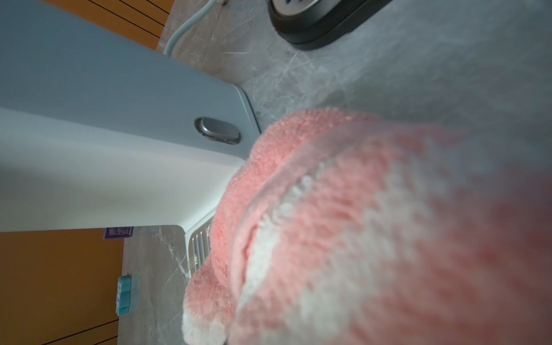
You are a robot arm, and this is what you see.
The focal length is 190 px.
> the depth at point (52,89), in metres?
0.085 metres
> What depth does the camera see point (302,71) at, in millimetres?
143 millimetres
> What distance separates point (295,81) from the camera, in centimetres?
14.8 centimetres
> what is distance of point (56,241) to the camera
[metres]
0.508 metres
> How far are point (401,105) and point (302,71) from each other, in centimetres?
7.3 centimetres
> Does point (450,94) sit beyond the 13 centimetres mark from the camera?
no
